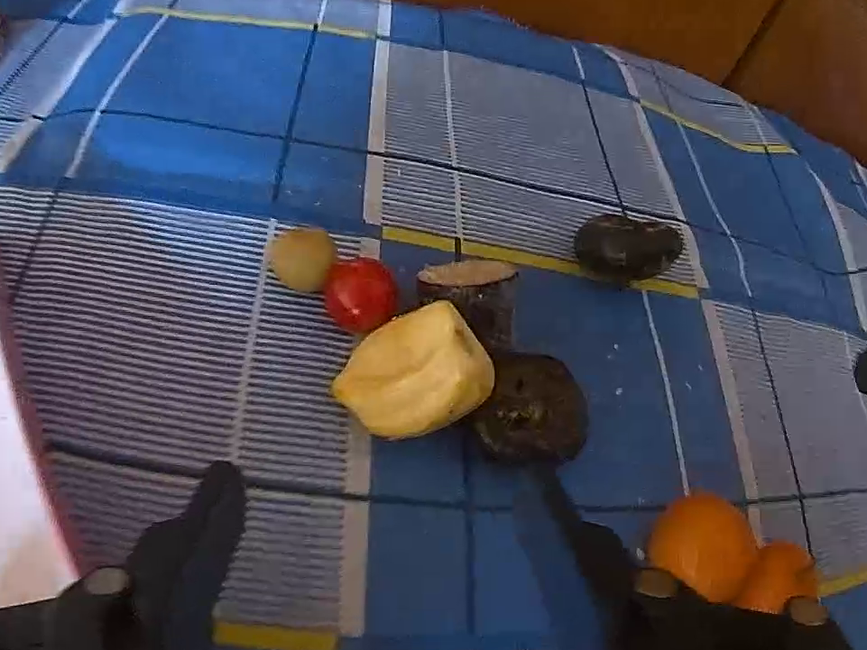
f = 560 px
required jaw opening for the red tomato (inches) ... 1.0
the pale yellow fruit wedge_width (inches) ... 1.8
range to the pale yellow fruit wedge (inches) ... 6.4
